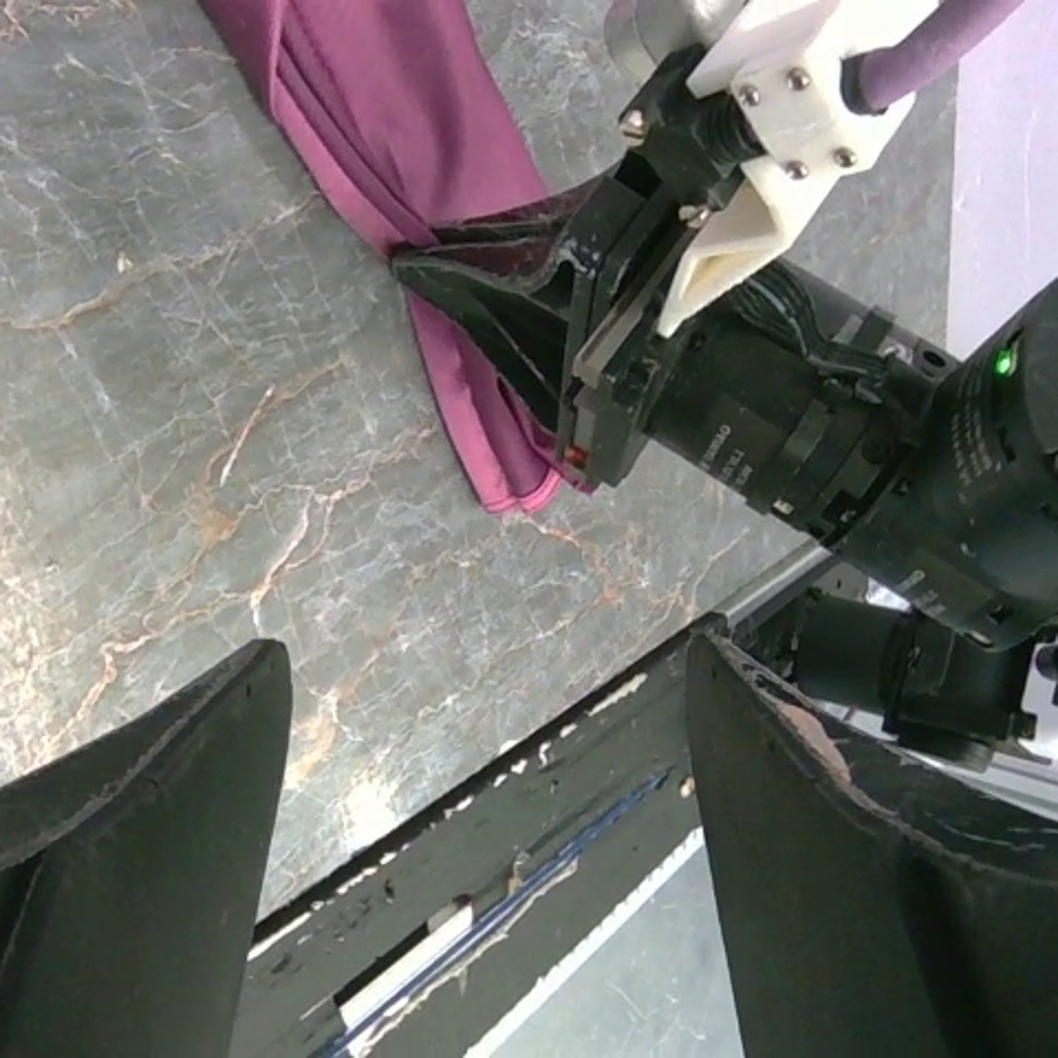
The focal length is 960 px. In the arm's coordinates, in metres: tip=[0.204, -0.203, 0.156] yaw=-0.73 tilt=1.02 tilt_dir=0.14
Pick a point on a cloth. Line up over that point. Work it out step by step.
Cloth: pixel (366, 71)
Spot straight below the gripper: (75, 539)
Error right in the image ≈ 0.092 m
Error up in the image ≈ 0.133 m
Image right, in the arm's axes = (cos(yaw), sin(yaw)) = (cos(-0.73), sin(-0.73)) = (0.745, -0.667)
Image up, in the arm's axes = (-sin(yaw), cos(yaw)) = (0.667, 0.745)
Move = error right × image right + error up × image up = 0.092 × (0.745, -0.667) + 0.133 × (0.667, 0.745) = (0.157, 0.038) m
Target = tip + move = (0.204, -0.203) + (0.157, 0.038) = (0.361, -0.165) m
Length of the move = √(0.157² + 0.038²) = 0.162 m
Lined up before moving (within 0.02 m)? 0.162 ≥ 0.02, so no
